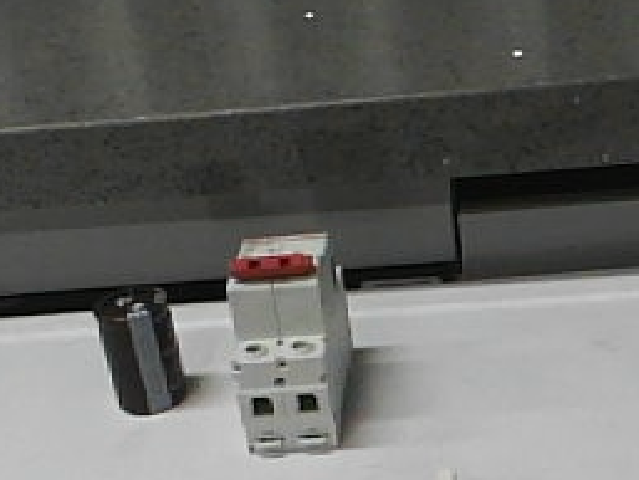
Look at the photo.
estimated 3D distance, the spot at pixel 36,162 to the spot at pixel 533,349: 23.9 centimeters
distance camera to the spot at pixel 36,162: 56.6 centimeters
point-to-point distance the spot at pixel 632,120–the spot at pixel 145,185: 21.7 centimeters
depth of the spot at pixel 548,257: 57.8 centimeters
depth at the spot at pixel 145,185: 56.3 centimeters
